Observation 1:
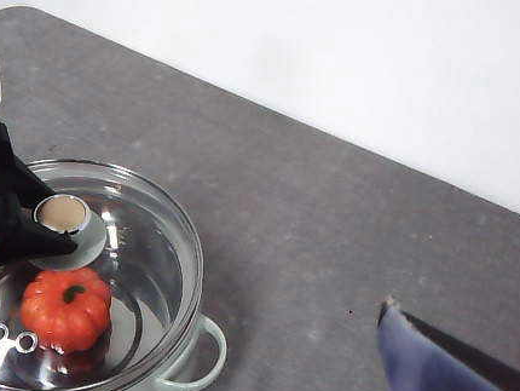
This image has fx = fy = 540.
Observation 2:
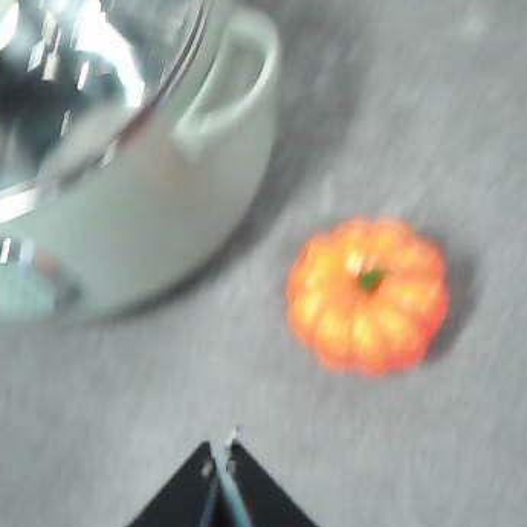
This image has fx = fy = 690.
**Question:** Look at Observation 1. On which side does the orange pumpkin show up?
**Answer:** left

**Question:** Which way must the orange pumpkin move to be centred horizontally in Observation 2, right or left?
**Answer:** left

